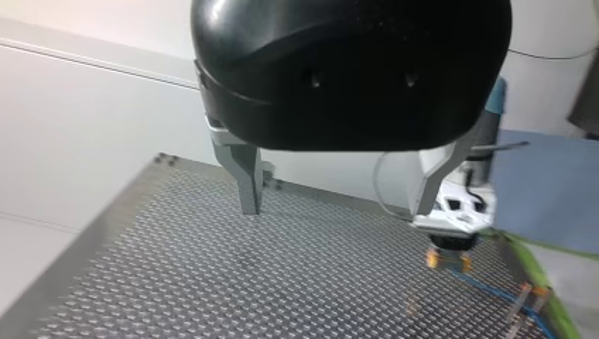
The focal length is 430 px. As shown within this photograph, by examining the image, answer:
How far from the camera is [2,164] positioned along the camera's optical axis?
1554mm

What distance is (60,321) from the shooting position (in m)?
0.533

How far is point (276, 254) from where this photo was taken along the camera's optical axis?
74.3 cm

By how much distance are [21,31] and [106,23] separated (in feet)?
0.890

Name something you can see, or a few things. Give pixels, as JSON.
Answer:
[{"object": "blue cable", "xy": [495, 291]}]

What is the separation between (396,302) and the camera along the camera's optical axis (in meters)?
0.698

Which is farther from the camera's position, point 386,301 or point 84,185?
point 84,185

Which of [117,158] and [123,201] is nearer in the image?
[123,201]

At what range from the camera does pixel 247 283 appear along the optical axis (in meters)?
0.665

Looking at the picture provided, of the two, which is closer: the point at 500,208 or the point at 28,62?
the point at 500,208

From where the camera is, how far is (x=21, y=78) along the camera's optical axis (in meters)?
1.394

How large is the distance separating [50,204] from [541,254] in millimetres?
1627

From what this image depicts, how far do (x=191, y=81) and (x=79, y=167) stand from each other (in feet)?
1.766

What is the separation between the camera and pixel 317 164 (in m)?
1.421

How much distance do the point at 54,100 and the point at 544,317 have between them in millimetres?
1500

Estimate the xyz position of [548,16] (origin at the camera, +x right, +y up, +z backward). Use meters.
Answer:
(0.787, 0.537, -1.385)

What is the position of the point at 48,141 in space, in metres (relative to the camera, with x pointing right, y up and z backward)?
(-0.887, 0.142, -1.495)

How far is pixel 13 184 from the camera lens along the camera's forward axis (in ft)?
5.224
